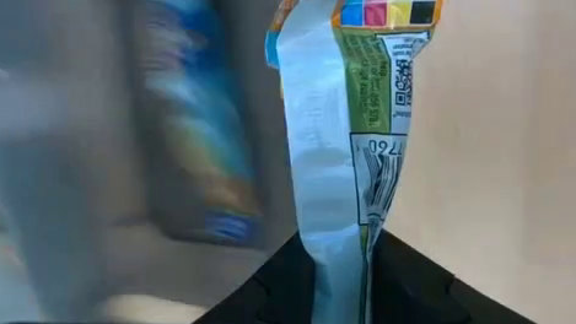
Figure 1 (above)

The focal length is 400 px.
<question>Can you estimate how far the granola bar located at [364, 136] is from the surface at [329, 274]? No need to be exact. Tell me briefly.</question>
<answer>~0.03 m</answer>
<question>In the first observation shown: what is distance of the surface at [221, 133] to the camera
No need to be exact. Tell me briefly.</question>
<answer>Around 0.22 m.</answer>
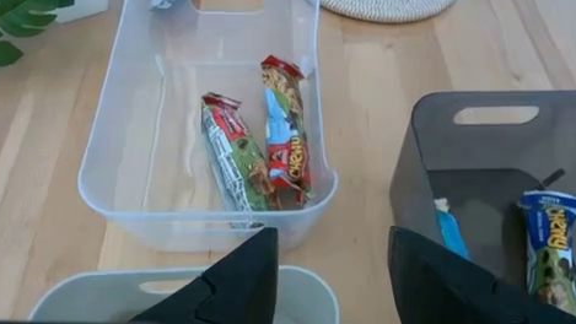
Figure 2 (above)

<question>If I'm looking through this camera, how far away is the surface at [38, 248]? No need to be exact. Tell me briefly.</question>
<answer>Maybe 0.27 m.</answer>
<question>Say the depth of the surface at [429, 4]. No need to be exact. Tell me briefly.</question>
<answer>Maybe 0.41 m.</answer>
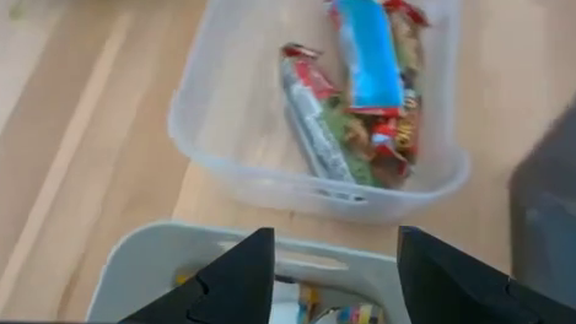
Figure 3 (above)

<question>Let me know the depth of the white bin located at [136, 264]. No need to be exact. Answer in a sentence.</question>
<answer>The white bin located at [136, 264] sits about 0.18 m away.</answer>
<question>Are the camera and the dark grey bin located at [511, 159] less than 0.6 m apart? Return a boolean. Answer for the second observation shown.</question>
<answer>true</answer>
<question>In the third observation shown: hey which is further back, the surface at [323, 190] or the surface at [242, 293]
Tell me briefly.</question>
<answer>Farther: the surface at [323, 190]</answer>
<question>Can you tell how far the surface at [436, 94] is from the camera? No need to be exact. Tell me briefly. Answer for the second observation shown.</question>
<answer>About 0.25 m.</answer>
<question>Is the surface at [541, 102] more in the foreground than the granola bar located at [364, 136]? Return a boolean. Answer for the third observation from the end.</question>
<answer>false</answer>
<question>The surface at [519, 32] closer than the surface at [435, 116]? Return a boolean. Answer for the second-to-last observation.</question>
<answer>false</answer>
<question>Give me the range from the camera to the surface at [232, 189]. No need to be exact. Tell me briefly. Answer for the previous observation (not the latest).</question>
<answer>Roughly 0.28 m.</answer>
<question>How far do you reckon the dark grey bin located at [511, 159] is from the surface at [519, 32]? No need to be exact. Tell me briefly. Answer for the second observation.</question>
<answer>Around 0.18 m, point to point.</answer>
